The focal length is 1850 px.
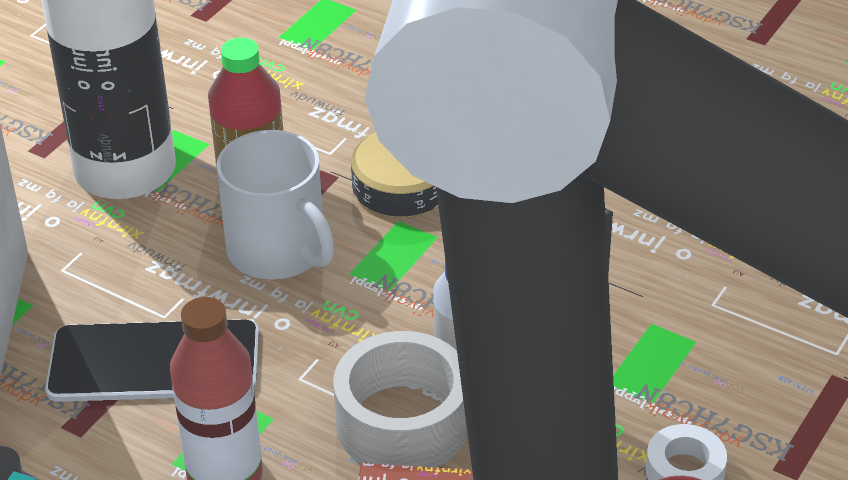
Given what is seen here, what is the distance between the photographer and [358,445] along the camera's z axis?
4.383 feet

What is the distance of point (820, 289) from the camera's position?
0.877 m

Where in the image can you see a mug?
(276, 219)

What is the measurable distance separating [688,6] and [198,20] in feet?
1.528

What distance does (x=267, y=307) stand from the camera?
4.822ft

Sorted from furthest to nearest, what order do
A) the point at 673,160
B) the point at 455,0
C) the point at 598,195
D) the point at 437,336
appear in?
the point at 437,336, the point at 598,195, the point at 673,160, the point at 455,0

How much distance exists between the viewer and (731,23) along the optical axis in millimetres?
1741

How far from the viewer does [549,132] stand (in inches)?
32.03

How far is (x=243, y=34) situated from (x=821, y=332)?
62.4 centimetres

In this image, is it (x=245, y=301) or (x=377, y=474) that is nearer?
(x=377, y=474)

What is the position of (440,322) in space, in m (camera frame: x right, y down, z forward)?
(0.012, 0.062, 1.388)

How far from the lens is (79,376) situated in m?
1.406

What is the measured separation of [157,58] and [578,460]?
655 millimetres

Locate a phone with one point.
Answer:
(124, 359)

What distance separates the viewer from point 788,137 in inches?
33.29

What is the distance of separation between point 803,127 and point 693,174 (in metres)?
0.057

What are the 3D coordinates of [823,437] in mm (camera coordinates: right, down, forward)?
(293, 145, 1361)

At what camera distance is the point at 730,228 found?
0.859m

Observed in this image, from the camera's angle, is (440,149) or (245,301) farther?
(245,301)
